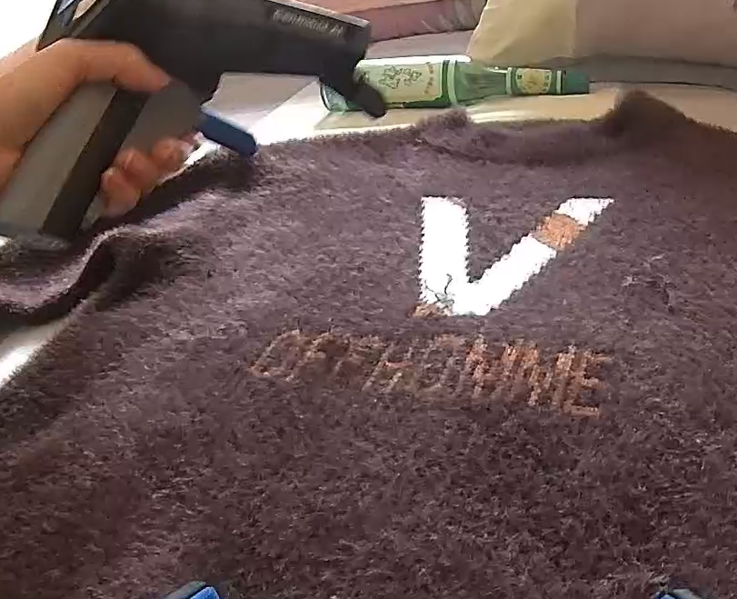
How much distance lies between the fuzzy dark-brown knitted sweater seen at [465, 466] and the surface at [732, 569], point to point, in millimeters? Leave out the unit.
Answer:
90
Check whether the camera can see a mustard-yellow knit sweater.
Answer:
No
